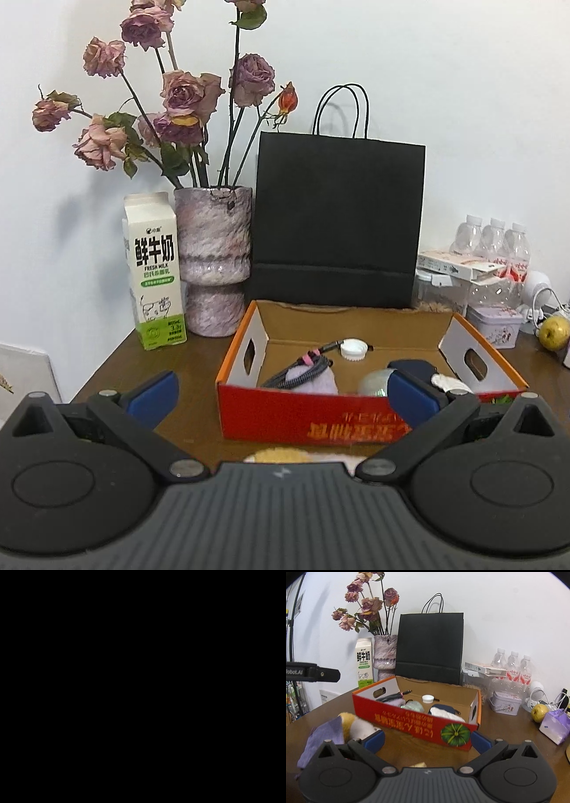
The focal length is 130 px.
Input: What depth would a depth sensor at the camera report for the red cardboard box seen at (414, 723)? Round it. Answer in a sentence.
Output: From where the picture was taken, the red cardboard box seen at (414, 723) is about 27 cm away.
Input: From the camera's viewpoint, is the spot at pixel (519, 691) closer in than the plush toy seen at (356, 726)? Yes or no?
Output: No.
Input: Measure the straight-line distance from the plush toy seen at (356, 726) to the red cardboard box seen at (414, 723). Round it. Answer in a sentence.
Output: The estimated distance from the red cardboard box seen at (414, 723) to the plush toy seen at (356, 726) is 12 cm.
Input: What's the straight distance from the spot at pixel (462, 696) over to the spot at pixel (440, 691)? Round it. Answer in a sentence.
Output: The vector from the spot at pixel (462, 696) to the spot at pixel (440, 691) has a length of 8 cm.
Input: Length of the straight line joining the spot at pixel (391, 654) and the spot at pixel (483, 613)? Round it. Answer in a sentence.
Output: The real-world distance between the spot at pixel (391, 654) and the spot at pixel (483, 613) is approximately 42 cm.
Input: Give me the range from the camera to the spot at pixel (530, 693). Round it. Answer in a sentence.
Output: The spot at pixel (530, 693) has a depth from the camera of 43 cm.
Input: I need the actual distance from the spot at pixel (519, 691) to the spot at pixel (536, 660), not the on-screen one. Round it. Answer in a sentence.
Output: The spot at pixel (519, 691) and the spot at pixel (536, 660) are 18 cm apart.
